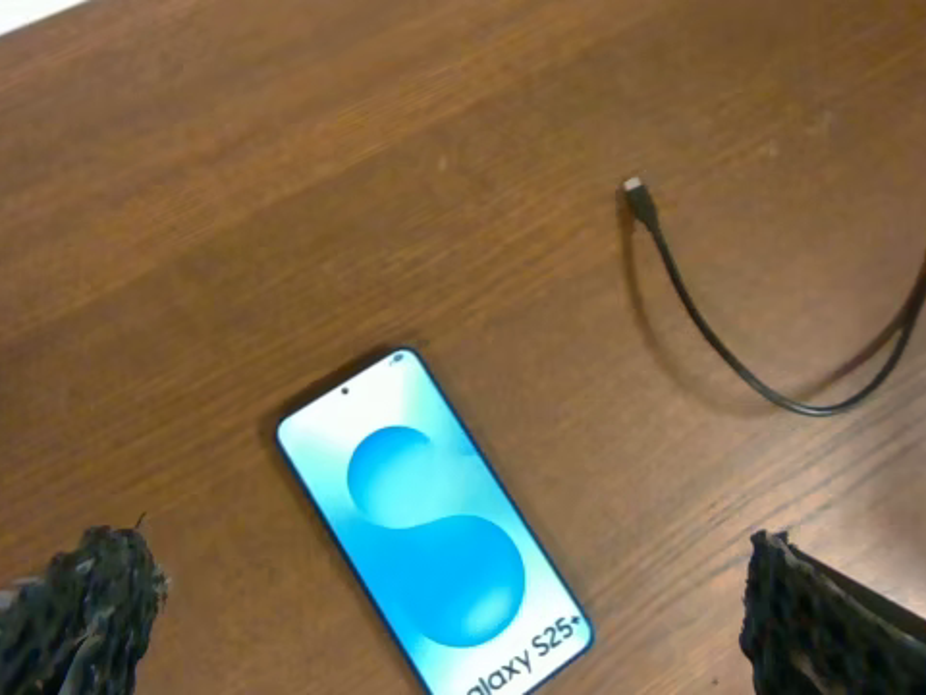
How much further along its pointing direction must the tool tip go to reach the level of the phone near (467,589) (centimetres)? Measured along the approach axis, the fingertips are short of the phone near (467,589) by 12.9 centimetres.
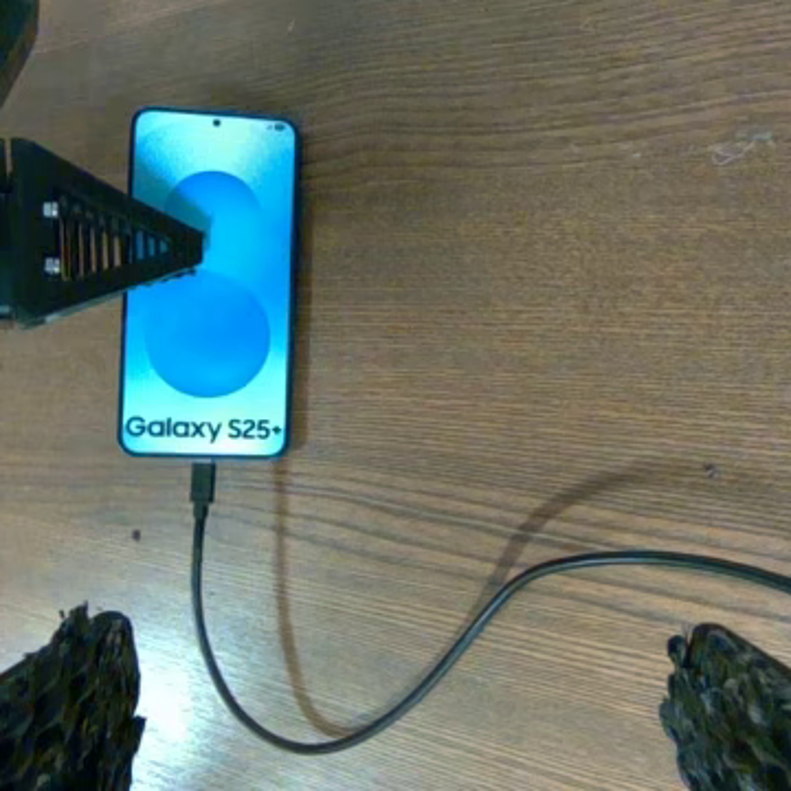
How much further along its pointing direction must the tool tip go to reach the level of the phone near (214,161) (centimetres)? Measured along the approach axis, the fingertips are short of the phone near (214,161) by 26.6 centimetres.
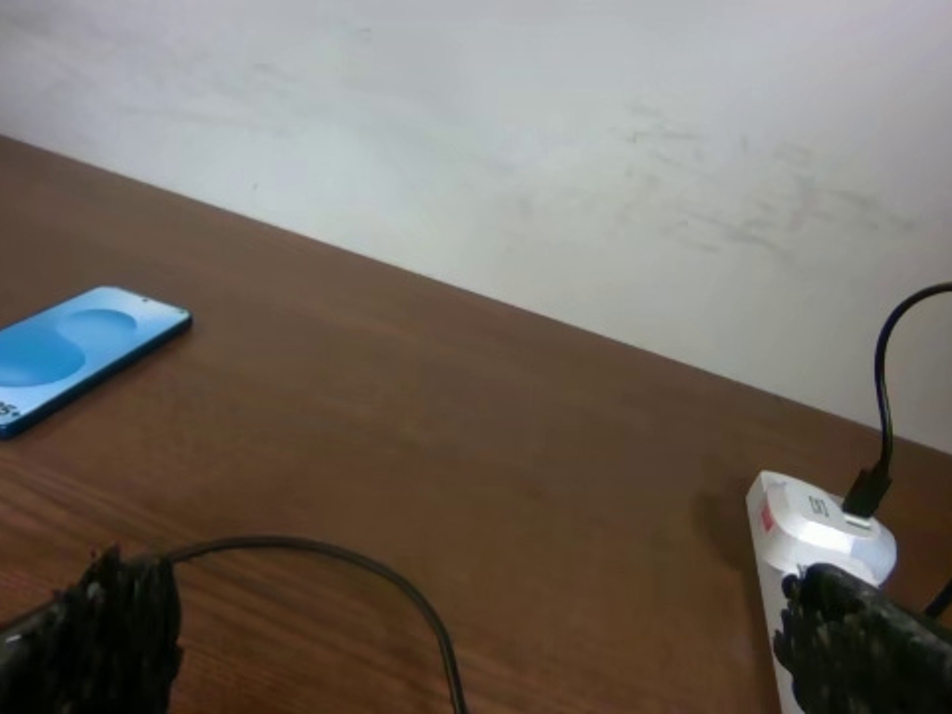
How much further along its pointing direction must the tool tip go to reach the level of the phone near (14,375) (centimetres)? Measured along the approach axis, the fingertips are short of the phone near (14,375) by 24.1 centimetres.
